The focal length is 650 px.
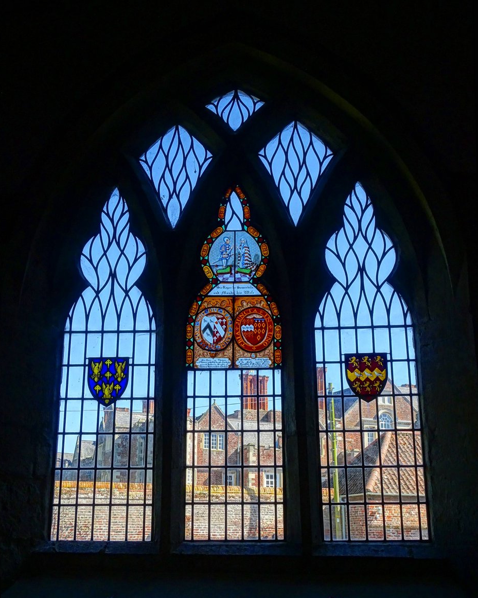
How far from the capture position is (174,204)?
257 inches

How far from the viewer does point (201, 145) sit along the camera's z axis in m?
6.77

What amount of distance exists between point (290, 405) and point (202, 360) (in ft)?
3.03

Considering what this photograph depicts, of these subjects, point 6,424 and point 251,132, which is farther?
point 251,132

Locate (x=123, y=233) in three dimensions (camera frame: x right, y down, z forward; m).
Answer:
(-1.15, -0.65, 6.49)

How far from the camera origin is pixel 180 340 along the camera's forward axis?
6.11m

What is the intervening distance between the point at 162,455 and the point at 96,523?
838 millimetres

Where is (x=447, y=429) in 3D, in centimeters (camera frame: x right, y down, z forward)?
(177, 111, 552)

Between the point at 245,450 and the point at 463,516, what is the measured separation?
1893 mm

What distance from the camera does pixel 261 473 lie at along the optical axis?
5.79 m

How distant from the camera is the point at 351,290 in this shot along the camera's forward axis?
20.4 feet

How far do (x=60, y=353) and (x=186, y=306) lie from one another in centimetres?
127

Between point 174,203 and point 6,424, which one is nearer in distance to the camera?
point 6,424

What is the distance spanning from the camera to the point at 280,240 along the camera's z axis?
6272 mm

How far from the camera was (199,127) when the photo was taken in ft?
21.9

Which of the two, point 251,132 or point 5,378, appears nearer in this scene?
point 5,378

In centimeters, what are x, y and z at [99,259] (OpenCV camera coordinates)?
(-138, -39, 643)

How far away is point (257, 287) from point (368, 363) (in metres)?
1.28

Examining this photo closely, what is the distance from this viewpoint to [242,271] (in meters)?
6.38

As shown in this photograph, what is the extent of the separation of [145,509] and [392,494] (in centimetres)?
216

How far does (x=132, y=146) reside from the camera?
663 centimetres
